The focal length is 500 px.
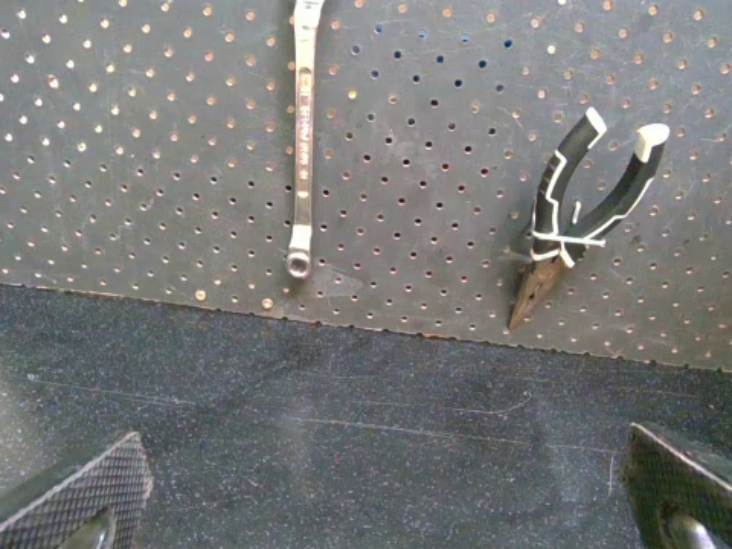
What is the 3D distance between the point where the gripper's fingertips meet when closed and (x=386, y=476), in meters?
0.190

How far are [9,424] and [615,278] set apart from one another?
0.395 m

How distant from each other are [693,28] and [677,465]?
0.298 m

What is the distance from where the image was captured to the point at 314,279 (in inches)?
14.57

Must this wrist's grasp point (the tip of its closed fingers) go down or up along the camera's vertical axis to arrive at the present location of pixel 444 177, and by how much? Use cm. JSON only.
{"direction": "up", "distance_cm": 10.0}

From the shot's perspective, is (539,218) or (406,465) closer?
(406,465)

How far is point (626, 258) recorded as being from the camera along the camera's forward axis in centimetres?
34.1

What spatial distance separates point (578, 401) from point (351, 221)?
19.8 centimetres

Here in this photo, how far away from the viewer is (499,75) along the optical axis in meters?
0.297

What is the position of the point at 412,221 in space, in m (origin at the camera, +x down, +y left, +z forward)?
(-0.036, -0.032, 0.342)

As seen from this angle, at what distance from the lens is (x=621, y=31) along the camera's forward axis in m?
0.282

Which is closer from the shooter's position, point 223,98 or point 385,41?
point 385,41

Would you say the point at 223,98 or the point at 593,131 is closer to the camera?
the point at 593,131

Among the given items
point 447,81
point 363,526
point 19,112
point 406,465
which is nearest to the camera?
point 363,526

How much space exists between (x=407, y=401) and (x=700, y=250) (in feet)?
0.742

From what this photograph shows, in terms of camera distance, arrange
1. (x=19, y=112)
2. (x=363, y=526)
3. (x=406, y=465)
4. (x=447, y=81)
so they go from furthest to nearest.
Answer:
(x=19, y=112) > (x=447, y=81) > (x=406, y=465) > (x=363, y=526)

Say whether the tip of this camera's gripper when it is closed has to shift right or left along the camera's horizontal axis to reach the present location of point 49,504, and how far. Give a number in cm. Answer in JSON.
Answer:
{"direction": "left", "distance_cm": 4.9}

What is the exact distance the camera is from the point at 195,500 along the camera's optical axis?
0.821ft

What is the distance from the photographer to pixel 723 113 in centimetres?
29.6

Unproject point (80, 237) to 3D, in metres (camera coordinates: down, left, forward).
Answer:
(-0.028, 0.214, 0.371)

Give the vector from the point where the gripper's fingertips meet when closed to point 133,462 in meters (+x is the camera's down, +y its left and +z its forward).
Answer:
(0.001, 0.047, 0.000)

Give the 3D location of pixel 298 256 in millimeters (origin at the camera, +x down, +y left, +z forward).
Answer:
(-12, 46, 342)

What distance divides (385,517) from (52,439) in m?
0.188

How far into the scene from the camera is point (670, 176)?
1.031 ft

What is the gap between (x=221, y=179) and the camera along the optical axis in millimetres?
341

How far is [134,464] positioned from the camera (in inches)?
3.83

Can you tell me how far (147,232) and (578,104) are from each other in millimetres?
307
